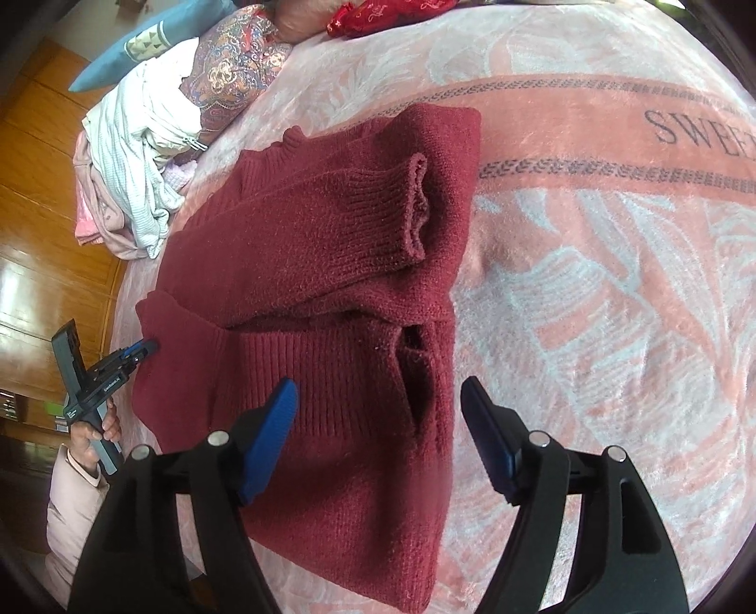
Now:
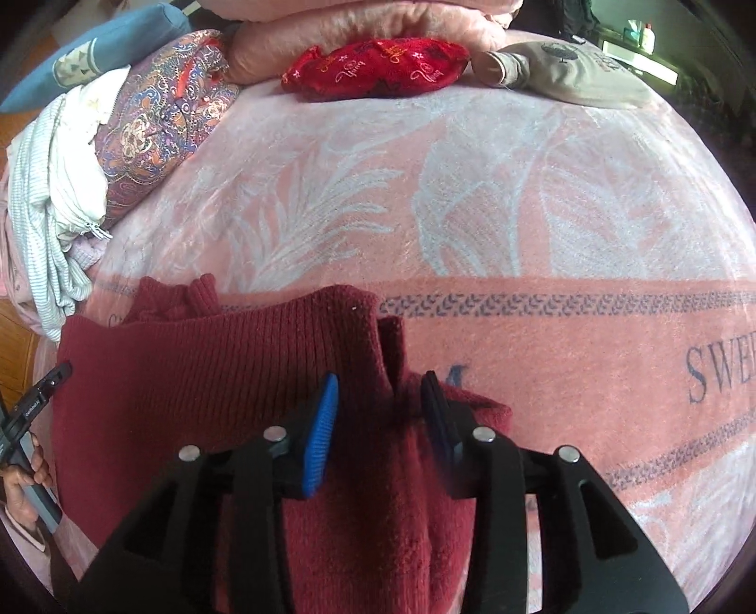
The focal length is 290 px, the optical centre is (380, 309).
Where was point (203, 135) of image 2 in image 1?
[270, 78]
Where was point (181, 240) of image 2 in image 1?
[270, 129]
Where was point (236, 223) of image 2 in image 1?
[312, 105]
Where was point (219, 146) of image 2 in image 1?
[289, 78]
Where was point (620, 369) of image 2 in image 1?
[574, 109]
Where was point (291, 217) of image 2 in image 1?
[351, 90]
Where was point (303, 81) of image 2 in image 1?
[344, 26]
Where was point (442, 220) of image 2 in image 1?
[443, 66]
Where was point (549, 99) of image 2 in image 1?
[526, 5]
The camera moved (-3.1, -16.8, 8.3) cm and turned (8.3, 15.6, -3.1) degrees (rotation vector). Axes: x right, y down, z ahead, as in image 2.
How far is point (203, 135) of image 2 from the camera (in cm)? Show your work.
Match in image 1: (270, 78)
Lens distortion: too large to triangulate
Depth by eye ≈ 38.1 cm
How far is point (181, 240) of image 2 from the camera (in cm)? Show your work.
Match in image 1: (270, 129)
Lens distortion: too large to triangulate
Depth by eye ≈ 26.8 cm
